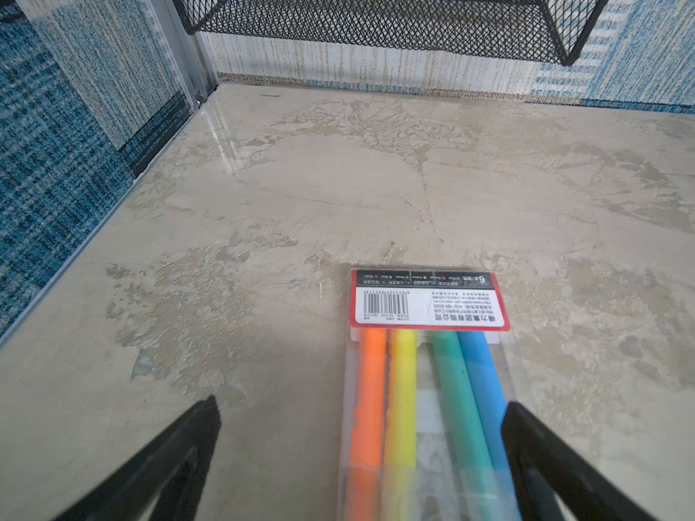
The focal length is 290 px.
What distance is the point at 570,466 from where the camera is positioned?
0.065 m

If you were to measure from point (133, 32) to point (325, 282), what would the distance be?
1.150 ft

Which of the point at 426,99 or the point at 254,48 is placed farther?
the point at 254,48

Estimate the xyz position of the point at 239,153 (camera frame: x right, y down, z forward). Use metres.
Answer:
(-0.106, -0.099, 0.290)

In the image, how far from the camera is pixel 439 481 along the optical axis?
0.133 meters

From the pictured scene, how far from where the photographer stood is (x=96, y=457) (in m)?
0.152

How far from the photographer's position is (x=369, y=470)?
0.134 meters

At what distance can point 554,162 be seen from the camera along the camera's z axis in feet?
0.892

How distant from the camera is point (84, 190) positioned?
29.1 cm

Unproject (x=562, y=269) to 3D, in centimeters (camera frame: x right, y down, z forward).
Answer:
(15.5, 0.6, 20.4)

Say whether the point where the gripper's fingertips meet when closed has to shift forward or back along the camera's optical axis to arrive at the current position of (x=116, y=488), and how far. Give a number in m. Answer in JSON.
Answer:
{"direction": "back", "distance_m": 0.030}

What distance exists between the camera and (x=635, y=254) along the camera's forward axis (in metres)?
0.210

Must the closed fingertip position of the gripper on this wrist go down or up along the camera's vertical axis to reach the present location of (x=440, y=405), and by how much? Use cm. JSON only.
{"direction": "down", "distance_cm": 2.2}

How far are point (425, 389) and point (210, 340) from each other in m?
0.130

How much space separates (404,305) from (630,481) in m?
0.130

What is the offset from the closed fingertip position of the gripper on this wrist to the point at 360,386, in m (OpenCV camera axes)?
(0.004, 0.013, 0.057)

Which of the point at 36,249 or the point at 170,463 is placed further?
the point at 36,249

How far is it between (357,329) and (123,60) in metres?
0.367

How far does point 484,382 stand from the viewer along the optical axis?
0.502 ft

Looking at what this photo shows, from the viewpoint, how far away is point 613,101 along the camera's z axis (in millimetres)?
353

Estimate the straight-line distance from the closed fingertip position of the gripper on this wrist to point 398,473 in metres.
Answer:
0.059

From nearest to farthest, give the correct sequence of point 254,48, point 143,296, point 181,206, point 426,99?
point 143,296
point 181,206
point 426,99
point 254,48

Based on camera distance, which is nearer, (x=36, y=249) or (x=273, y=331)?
(x=273, y=331)

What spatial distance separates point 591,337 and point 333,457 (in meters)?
0.167

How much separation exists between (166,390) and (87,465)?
0.041m

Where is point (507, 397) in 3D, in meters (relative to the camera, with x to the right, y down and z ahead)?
(0.088, 0.070, 0.160)

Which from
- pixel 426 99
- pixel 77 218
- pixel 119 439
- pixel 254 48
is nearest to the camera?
pixel 119 439
